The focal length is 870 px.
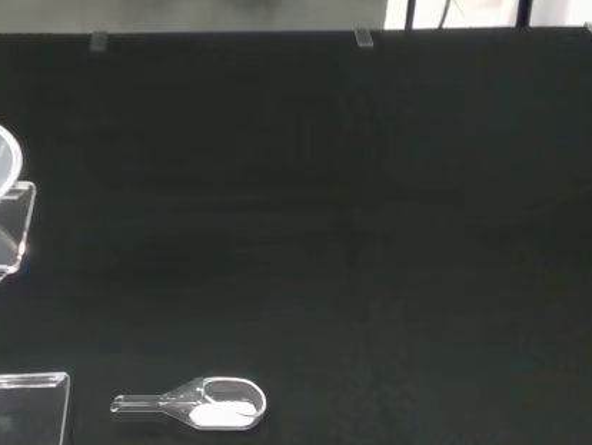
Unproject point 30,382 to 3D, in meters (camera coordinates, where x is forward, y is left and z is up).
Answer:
(0.611, 0.188, -0.114)

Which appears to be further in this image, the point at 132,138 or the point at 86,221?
the point at 132,138

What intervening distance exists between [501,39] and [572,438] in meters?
0.578

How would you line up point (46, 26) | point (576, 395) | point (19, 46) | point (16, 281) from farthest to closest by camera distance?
point (46, 26) → point (19, 46) → point (16, 281) → point (576, 395)

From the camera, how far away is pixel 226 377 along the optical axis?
603mm

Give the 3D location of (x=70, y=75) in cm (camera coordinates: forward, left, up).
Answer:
(94.4, 24.6, 16.1)

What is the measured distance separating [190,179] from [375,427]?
0.314 m

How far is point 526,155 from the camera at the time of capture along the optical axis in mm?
875

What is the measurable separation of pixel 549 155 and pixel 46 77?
0.529 meters

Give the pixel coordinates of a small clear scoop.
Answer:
(196, 404)

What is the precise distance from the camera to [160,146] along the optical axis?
2.787 feet

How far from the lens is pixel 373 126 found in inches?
35.36

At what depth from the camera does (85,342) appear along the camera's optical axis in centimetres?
64.6

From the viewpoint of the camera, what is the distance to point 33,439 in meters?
0.575

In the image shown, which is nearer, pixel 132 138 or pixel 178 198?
pixel 178 198

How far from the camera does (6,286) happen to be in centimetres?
68.7

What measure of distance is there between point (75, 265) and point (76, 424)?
16.2cm

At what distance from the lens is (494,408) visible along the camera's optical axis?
0.627m
